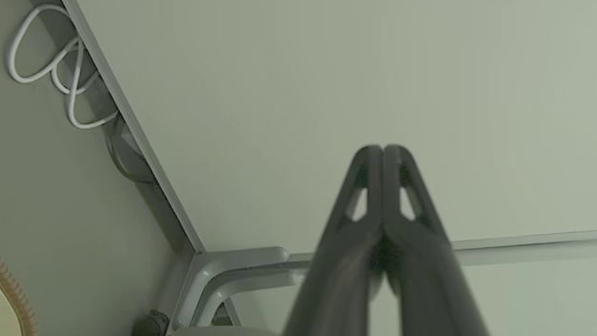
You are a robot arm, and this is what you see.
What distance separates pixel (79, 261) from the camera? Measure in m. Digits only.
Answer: 0.780
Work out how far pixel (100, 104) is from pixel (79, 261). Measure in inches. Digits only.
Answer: 9.9
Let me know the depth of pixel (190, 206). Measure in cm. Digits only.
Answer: 91.0
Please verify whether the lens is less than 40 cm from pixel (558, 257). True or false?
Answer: false
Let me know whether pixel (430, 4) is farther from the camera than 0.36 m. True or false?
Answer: true
